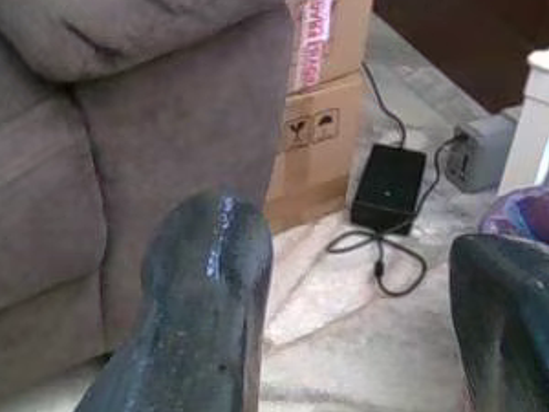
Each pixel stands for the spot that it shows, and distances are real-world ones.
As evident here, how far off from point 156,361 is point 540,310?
0.036 meters

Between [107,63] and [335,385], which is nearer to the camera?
[107,63]

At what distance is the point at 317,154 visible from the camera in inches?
43.84

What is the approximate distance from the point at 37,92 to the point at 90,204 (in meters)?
0.111

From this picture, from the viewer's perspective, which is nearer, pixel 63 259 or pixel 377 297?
pixel 63 259

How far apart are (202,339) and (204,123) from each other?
26.25 inches

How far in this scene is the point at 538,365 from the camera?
2.64 inches

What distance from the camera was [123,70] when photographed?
626 millimetres

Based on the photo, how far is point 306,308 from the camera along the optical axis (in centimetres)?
102.8

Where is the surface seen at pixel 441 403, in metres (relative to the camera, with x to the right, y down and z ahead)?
(0.207, 0.245, 0.918)

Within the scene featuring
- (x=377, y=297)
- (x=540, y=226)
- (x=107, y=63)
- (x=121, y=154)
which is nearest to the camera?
(x=107, y=63)

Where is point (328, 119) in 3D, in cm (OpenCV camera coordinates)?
(7.9, -12.5, 108.9)

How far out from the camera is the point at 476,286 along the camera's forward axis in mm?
89

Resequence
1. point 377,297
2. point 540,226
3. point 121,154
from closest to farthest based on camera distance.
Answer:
point 121,154 < point 540,226 < point 377,297

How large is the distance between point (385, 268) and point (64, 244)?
0.555m

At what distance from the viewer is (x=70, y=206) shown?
2.178 ft

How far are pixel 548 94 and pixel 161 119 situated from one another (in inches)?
20.60

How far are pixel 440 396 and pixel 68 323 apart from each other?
0.459m

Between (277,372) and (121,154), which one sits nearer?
(121,154)

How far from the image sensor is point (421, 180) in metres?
1.238

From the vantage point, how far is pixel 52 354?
786 mm

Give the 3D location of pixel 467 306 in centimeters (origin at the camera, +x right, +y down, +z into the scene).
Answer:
(2.4, 1.3, 9.3)

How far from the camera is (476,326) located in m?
0.089
